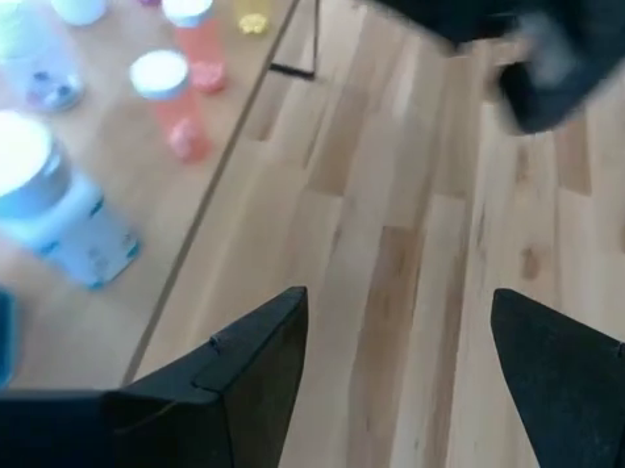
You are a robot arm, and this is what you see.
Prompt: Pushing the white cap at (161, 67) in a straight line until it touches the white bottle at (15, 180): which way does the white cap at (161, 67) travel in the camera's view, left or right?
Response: left

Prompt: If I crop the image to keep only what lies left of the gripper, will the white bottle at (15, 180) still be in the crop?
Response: yes

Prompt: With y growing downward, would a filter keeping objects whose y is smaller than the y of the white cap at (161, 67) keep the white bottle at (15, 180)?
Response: no

